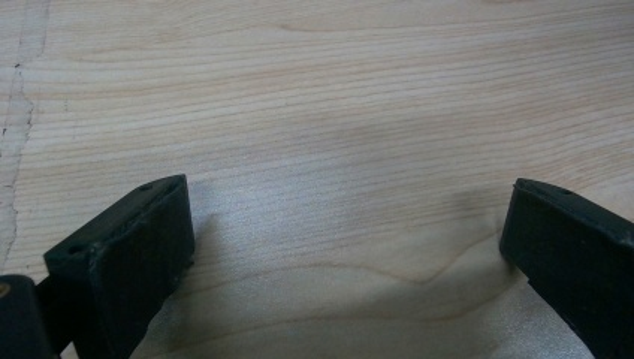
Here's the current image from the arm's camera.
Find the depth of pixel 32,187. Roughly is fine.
The depth is 0.13 m.
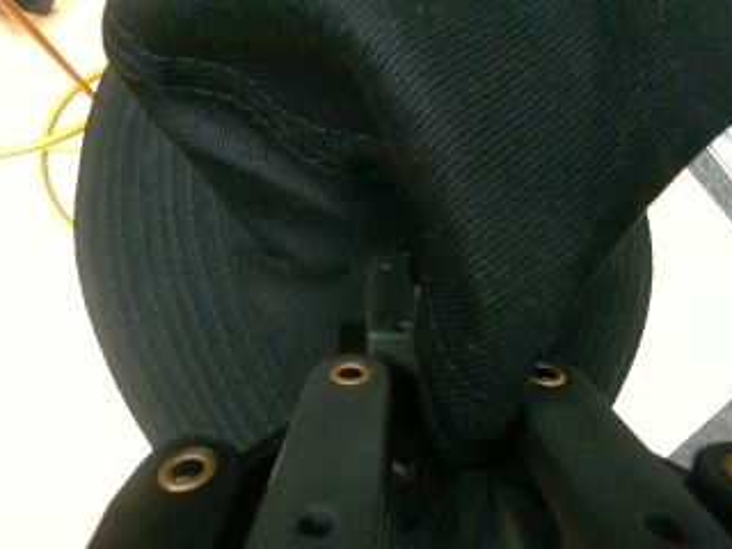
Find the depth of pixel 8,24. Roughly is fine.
The depth is 0.40 m.
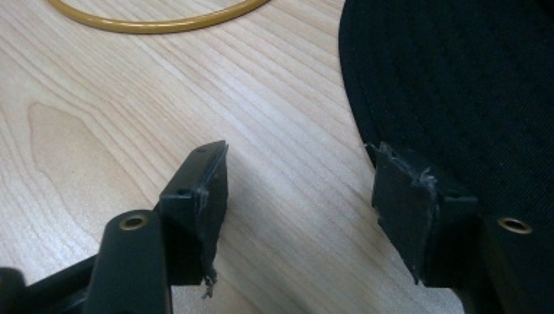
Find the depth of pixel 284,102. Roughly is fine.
The depth is 0.13 m.
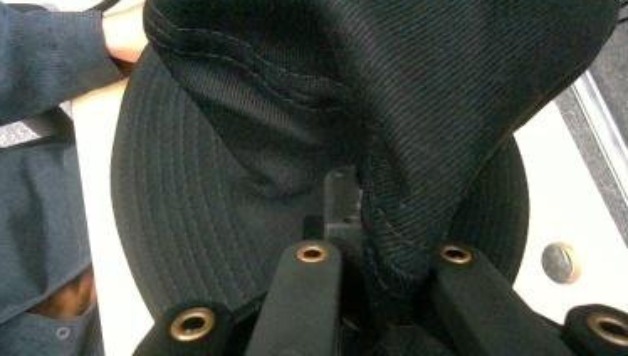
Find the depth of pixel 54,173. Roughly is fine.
The depth is 0.47 m.
